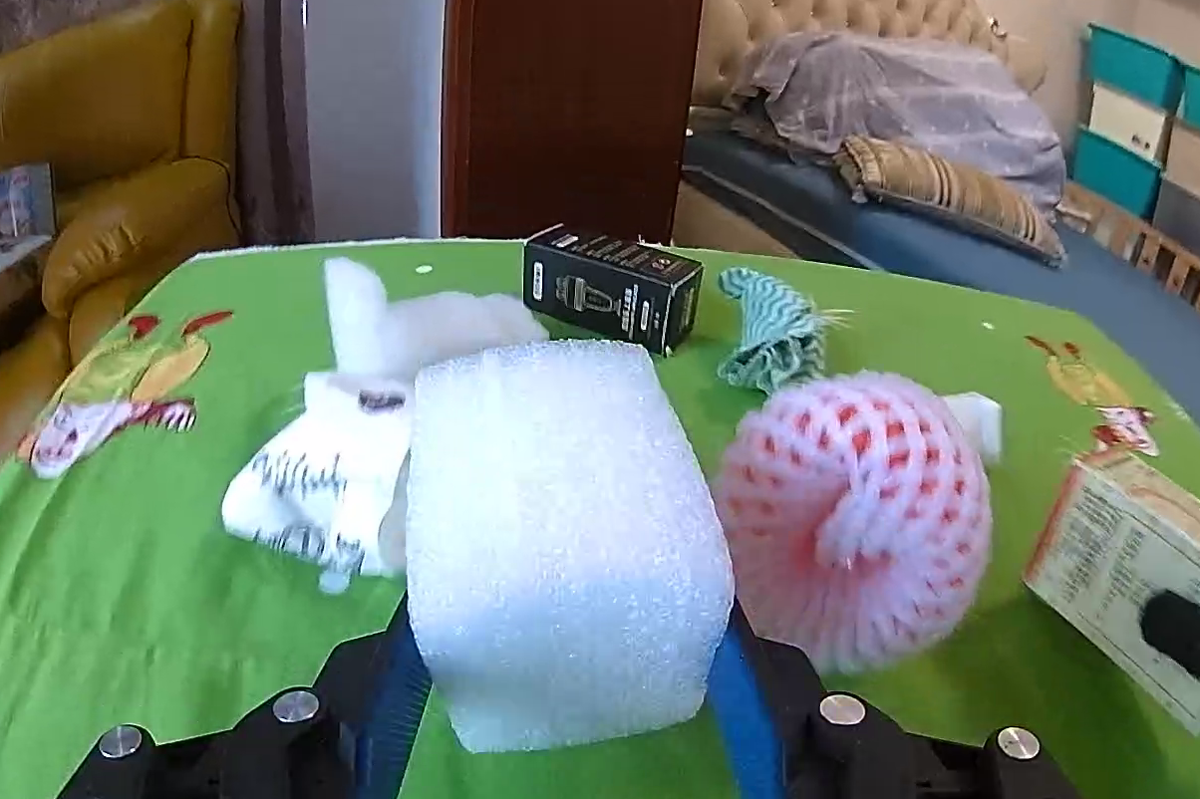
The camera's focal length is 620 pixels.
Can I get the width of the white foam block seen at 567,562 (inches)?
roughly 2.0 inches
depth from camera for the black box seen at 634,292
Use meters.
roughly 0.290 meters
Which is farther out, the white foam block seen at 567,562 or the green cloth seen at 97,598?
the green cloth
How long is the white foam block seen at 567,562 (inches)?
roughly 3.3 inches
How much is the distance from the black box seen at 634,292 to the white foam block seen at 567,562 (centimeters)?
roughly 21.8 centimeters
